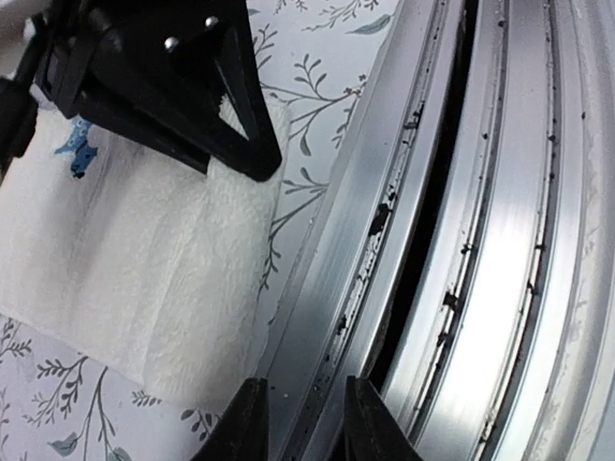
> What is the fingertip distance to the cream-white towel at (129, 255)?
4.6 in.
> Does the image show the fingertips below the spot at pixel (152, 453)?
No.
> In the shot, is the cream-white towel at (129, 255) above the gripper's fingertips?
Yes.
